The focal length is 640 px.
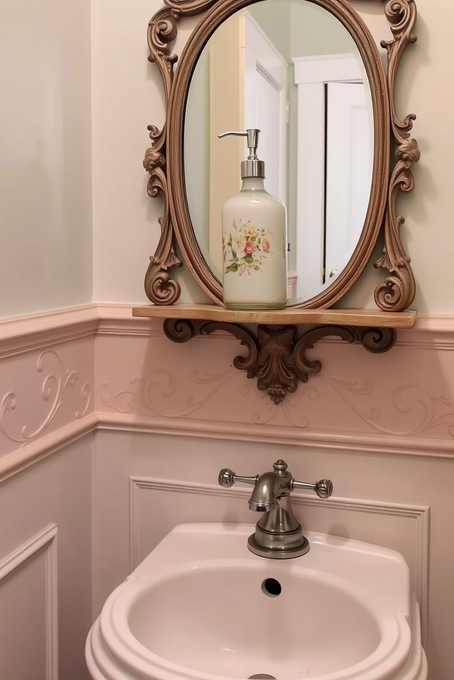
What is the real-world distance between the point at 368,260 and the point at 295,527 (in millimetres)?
467

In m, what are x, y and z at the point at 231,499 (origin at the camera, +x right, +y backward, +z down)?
(0.01, -1.21, 0.29)

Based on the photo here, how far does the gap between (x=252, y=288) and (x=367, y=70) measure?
0.41m

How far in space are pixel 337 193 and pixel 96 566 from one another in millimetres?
852

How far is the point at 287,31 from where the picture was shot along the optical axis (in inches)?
42.3

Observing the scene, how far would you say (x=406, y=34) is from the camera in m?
1.01

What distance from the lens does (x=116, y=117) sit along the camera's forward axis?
47.7 inches

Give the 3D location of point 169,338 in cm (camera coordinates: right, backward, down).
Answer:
(-11, -119, 0)

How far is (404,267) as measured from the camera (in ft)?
3.42

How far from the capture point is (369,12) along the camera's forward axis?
105cm

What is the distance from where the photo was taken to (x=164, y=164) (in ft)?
3.81

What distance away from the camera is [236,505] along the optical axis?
120 cm

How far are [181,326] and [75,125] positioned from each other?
414 millimetres

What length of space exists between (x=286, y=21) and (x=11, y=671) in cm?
114

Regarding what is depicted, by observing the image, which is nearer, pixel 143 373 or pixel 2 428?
pixel 2 428

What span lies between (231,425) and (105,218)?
0.46 meters

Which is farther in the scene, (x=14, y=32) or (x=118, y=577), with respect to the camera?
(x=118, y=577)

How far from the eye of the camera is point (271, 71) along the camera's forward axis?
1.08m

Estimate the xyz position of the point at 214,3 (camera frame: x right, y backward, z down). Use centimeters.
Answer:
(-2, -111, -60)

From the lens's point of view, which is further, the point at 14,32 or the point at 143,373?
the point at 143,373

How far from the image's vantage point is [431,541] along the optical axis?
43.1 inches
